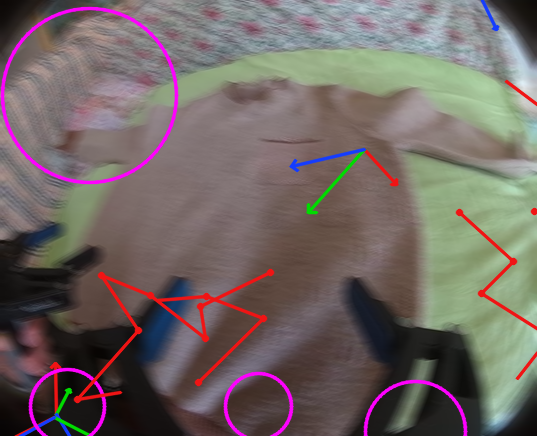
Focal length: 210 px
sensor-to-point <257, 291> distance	16 centimeters.
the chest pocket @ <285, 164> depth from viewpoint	24 centimeters.
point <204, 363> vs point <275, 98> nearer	Point <204, 363>.
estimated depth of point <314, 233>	18 centimeters.
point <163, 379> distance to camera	13 centimeters.
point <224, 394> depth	12 centimeters.
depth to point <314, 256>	16 centimeters.
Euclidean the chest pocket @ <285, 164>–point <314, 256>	13 centimeters.
